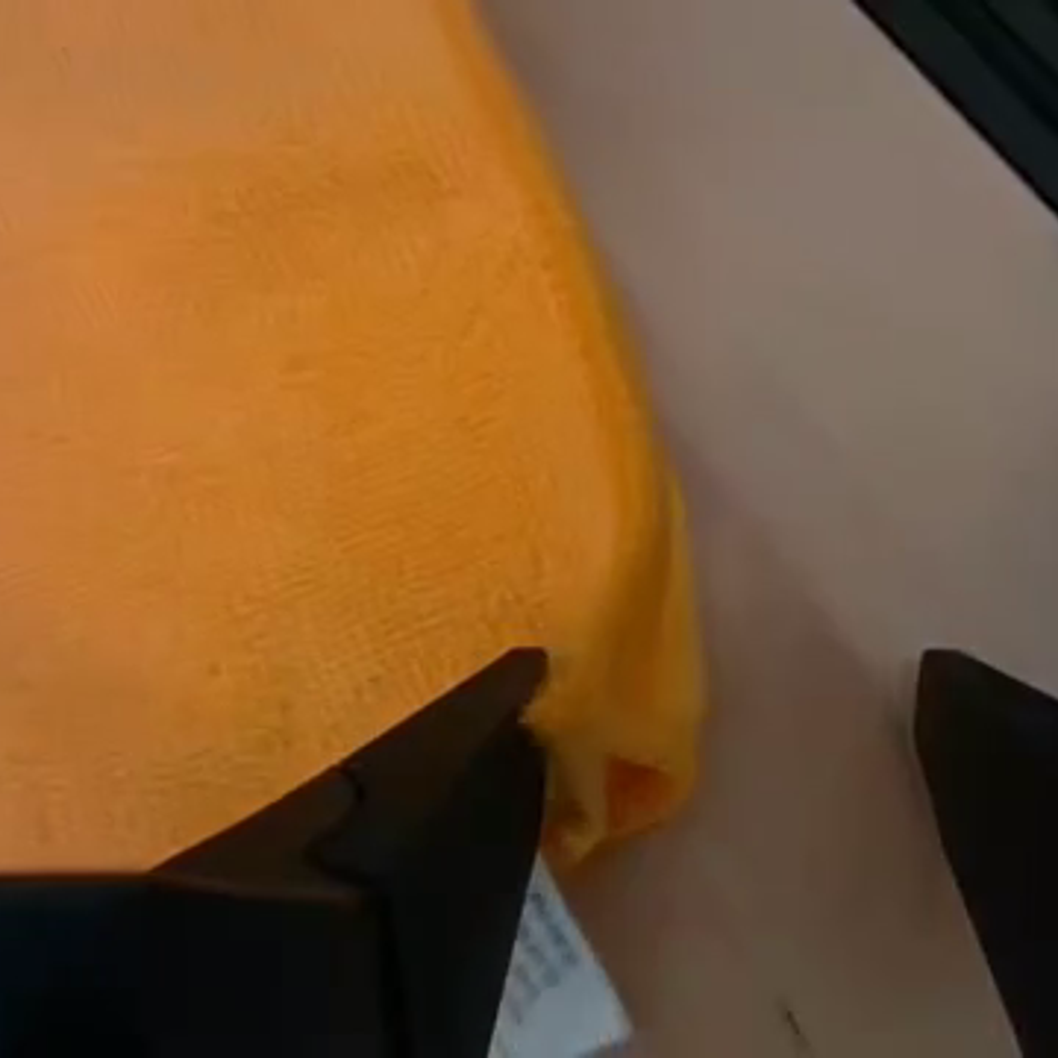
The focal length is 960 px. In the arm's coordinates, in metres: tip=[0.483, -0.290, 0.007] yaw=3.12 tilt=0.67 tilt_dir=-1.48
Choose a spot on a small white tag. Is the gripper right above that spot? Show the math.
Small white tag: pixel (562, 1015)
Where the gripper would land: (754, 710)
Error right in the picture ≈ -0.022 m
Error up in the picture ≈ -0.033 m
Picture right, in the arm's axes = (cos(yaw), sin(yaw)) = (cos(3.12), sin(3.12)) = (-1.000, 0.022)
Picture up, in the arm's axes = (-sin(yaw), cos(yaw)) = (-0.022, -1.000)
Move = error right × picture right + error up × picture up = -0.022 × (-1.000, 0.022) + (-0.033) × (-0.022, -1.000) = (0.023, 0.033) m
New position = tip + move = (0.483, -0.290) + (0.023, 0.033) = (0.506, -0.257) m
Length of the move = √(0.023² + 0.033²) = 0.040 m
Lined up (within 0.02 m)? 0.040 ≥ 0.02, so no
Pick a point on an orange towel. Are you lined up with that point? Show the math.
Orange towel: pixel (183, 451)
Where the gripper would land: (754, 710)
Error right in the picture ≈ -0.073 m
Error up in the picture ≈ 0.033 m
Picture right, in the arm's axes = (cos(yaw), sin(yaw)) = (cos(3.12), sin(3.12)) = (-1.000, 0.022)
Picture up, in the arm's axes = (-sin(yaw), cos(yaw)) = (-0.022, -1.000)
Move = error right × picture right + error up × picture up = -0.073 × (-1.000, 0.022) + 0.033 × (-0.022, -1.000) = (0.072, -0.035) m
New position = tip + move = (0.483, -0.290) + (0.072, -0.035) = (0.555, -0.325) m
Length of the move = √(0.072² + (-0.035)²) = 0.080 m
Lined up (within 0.02 m)? 0.080 ≥ 0.02, so no
